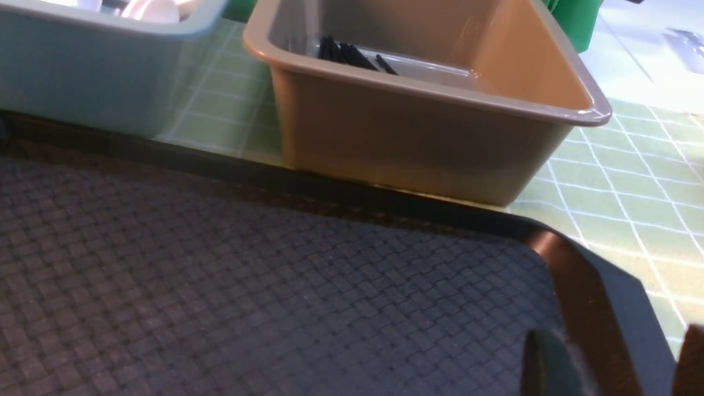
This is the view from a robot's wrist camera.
In camera coordinates, the spot at pixel (54, 156) has a depth of 40.1 cm.
For the spot at pixel (202, 162) versus the spot at pixel (561, 319), closer to the camera is the spot at pixel (561, 319).
The spot at pixel (282, 115) lies at a distance from the spot at pixel (528, 117) of about 15.4 cm.
